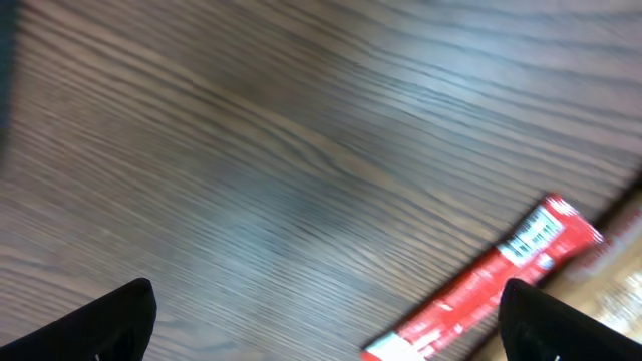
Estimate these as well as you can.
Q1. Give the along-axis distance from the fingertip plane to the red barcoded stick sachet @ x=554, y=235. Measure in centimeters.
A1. 7.8 cm

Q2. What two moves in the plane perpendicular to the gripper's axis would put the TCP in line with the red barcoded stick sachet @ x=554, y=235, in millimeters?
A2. right: 130 mm and down: 33 mm

